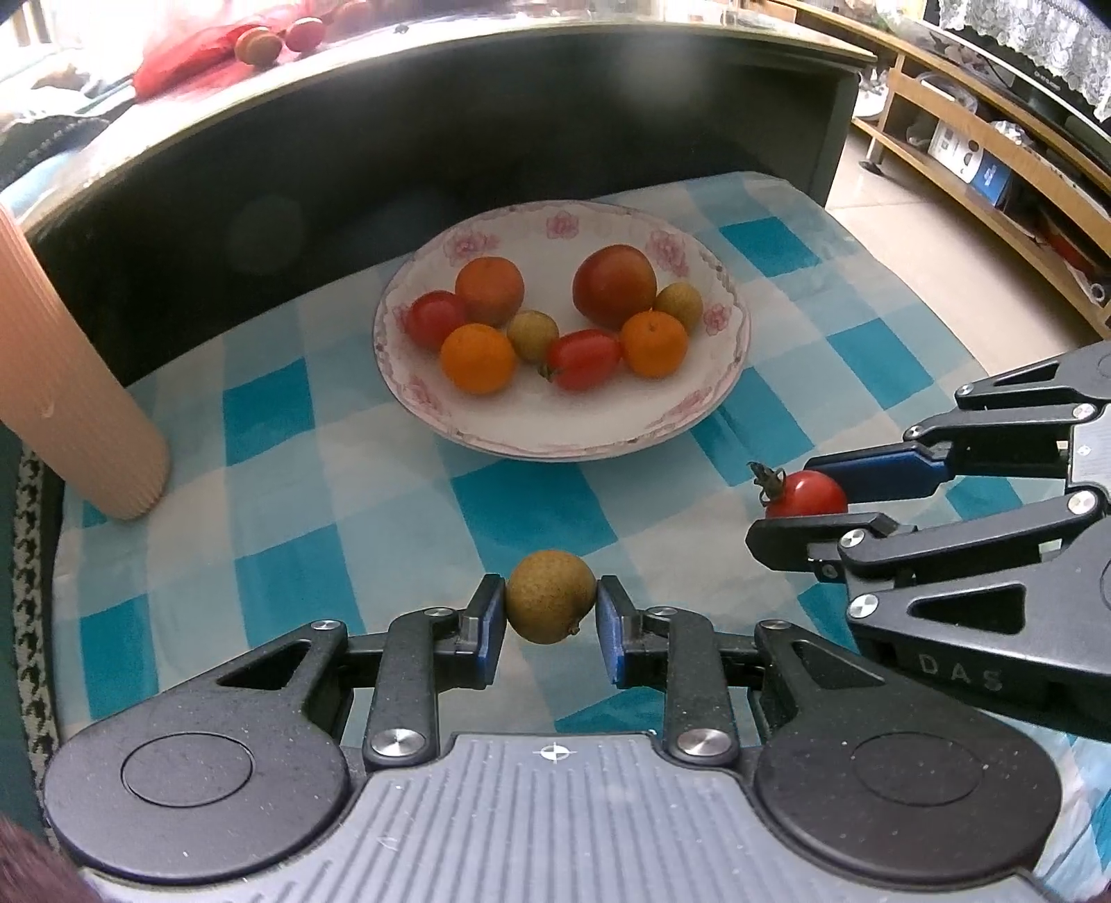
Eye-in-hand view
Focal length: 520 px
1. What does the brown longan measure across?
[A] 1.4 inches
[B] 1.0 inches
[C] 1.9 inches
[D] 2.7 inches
B
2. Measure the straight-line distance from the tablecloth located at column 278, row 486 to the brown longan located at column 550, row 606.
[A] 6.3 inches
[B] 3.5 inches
A
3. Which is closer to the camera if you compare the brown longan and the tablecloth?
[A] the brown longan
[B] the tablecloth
A
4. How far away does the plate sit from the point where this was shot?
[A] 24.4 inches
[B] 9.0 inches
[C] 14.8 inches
B
